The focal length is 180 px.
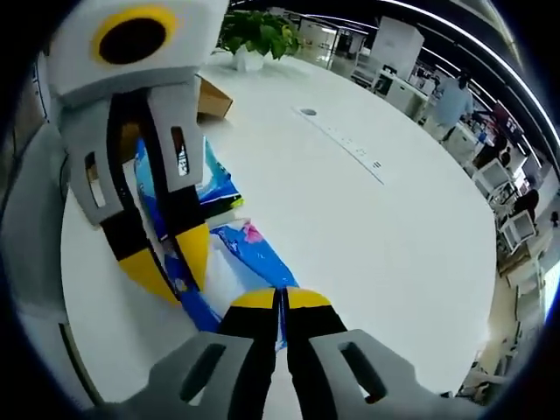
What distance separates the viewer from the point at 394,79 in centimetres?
195.6

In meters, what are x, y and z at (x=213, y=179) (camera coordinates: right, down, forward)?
(-0.078, -0.031, 0.200)

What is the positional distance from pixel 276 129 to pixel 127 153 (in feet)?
0.952

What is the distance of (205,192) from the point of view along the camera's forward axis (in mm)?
189

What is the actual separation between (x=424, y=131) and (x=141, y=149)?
0.941m

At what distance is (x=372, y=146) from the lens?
0.369 metres

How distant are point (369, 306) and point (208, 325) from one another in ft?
0.568

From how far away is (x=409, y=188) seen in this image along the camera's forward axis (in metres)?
0.309

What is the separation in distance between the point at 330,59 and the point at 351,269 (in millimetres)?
5792

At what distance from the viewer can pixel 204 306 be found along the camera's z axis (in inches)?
4.31

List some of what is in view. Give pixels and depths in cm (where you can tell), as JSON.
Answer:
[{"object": "potted plant", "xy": [262, 31]}, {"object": "brown cardboard shoe box", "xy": [214, 96]}, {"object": "table", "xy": [394, 227], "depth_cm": 24.5}, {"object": "cloth", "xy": [262, 254], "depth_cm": 15.4}]

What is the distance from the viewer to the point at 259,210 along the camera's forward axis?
230 millimetres

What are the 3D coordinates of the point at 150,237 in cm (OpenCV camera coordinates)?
(-16.0, 3.8, 18.2)

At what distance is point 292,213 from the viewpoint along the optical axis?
9.24 inches

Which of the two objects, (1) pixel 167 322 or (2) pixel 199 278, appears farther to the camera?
(1) pixel 167 322

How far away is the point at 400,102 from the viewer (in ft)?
6.763

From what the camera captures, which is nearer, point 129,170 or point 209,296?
point 209,296

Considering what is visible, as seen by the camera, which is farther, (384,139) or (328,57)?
(328,57)
